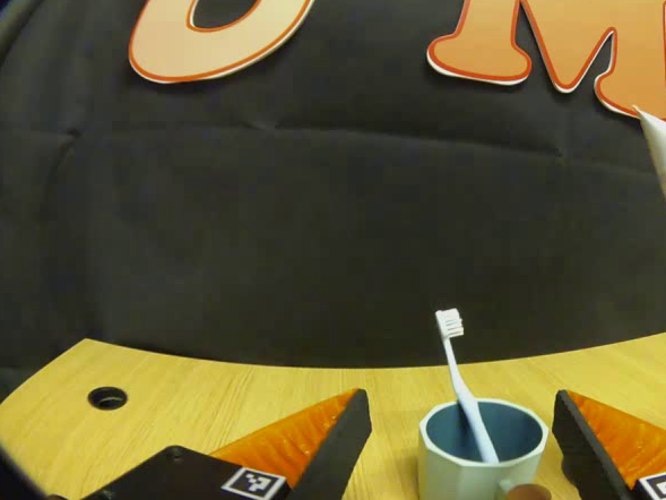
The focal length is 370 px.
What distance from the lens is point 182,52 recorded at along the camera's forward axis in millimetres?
361

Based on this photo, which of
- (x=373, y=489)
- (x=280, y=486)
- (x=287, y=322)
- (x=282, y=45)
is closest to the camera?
(x=280, y=486)

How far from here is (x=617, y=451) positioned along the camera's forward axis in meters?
0.068

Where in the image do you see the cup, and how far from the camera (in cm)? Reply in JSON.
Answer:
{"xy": [473, 479], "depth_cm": 15.5}

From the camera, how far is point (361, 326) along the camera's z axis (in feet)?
1.432

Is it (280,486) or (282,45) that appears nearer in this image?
(280,486)

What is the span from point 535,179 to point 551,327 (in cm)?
23.8

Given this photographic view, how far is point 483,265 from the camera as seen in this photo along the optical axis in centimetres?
40.2

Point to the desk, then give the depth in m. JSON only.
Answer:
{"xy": [184, 411], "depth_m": 0.355}

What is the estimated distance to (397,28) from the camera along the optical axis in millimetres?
331

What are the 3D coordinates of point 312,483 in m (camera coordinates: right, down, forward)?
(-0.013, 0.077, 0.088)

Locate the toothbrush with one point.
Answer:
[461, 382]

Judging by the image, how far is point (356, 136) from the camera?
371 mm

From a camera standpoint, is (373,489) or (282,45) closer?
(373,489)

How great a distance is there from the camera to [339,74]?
35.3 centimetres

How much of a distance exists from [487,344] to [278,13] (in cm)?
54.3

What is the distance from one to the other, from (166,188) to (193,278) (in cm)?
12.7

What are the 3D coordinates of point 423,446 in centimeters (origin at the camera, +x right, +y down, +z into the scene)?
(4.4, 13.7, 18.7)

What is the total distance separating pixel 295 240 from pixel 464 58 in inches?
11.75

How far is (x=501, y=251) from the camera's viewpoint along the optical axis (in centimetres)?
39.5
